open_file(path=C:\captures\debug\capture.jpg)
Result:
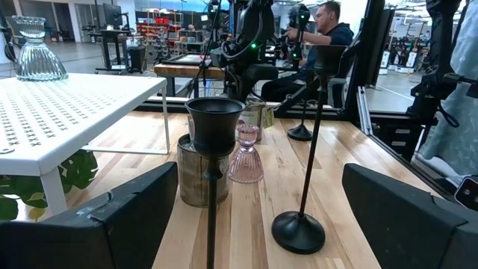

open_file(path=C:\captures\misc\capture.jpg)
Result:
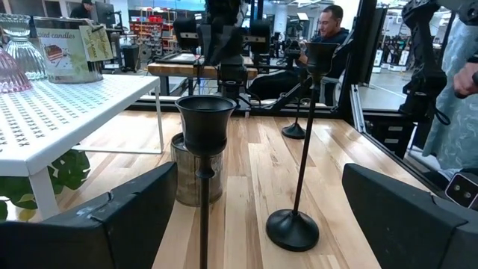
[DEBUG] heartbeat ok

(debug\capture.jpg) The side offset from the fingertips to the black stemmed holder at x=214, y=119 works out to 2.3 cm left.
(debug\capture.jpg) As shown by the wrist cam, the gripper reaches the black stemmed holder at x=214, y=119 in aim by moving up.
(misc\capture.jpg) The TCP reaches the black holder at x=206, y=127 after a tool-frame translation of 2.8 cm left, 1.7 cm up and 2.1 cm forward.
